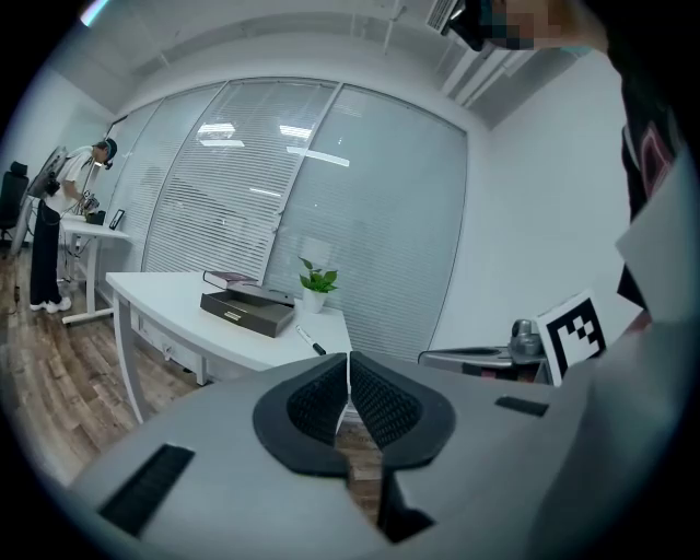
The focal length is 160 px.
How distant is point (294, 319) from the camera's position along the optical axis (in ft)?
1.773

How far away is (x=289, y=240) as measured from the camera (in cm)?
85.5

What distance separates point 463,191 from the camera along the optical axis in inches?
37.67

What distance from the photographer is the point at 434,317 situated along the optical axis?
0.963 meters

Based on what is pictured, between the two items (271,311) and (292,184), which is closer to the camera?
(271,311)

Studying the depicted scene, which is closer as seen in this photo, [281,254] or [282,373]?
[282,373]

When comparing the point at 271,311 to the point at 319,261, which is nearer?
the point at 271,311

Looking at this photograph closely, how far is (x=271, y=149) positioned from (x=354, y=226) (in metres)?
0.723

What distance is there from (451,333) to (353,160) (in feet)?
3.924

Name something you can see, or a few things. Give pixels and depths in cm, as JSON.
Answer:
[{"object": "box", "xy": [248, 314], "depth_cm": 36.9}]

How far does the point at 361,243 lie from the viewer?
896 mm

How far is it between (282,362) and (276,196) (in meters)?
0.872

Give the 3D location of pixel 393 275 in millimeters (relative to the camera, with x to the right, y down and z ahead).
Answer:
(251, -15, 922)

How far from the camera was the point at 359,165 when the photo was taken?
876 millimetres

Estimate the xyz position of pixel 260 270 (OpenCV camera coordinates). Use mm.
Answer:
(-481, -38, 836)

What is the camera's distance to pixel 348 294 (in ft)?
2.951

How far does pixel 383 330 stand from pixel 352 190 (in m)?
0.830

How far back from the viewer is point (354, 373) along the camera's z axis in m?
0.100
